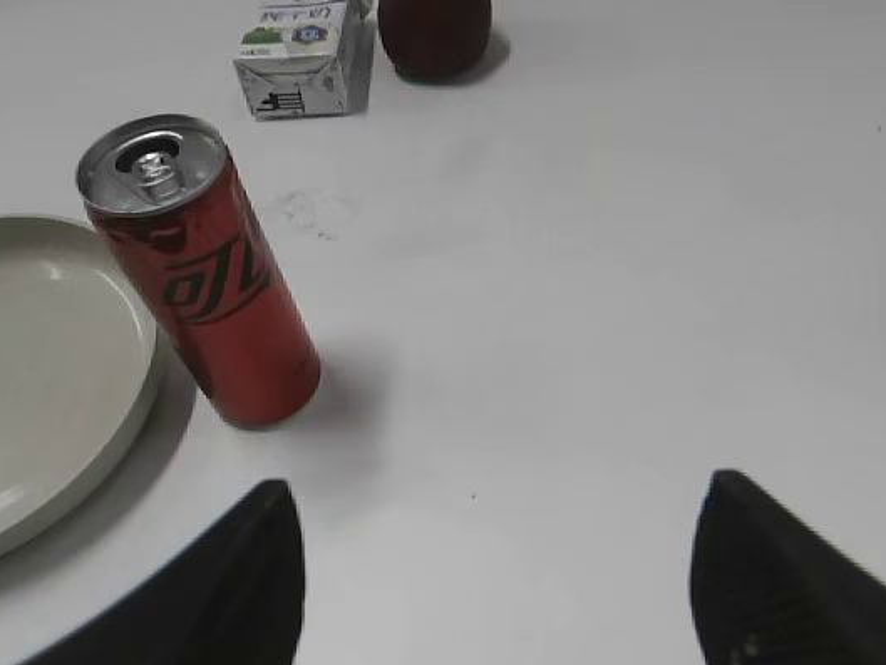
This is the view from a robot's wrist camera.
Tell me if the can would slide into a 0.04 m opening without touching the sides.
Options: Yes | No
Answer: No
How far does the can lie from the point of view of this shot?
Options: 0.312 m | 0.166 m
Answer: 0.312 m
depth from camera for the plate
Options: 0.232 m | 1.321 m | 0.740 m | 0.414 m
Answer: 0.414 m
